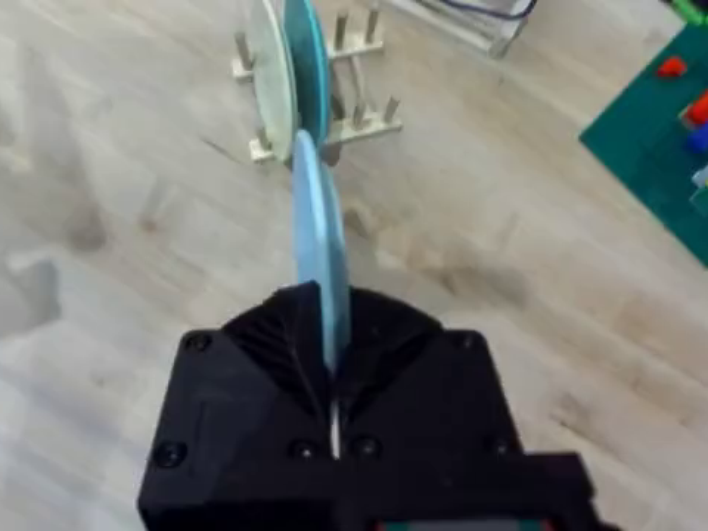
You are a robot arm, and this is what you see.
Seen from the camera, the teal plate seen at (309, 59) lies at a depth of 351 mm.
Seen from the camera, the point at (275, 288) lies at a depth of 444 mm.
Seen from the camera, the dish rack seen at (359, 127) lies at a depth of 440 mm.
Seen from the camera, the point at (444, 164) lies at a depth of 462 mm.
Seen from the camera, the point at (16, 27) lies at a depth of 428 mm.
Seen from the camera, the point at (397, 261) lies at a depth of 456 mm.
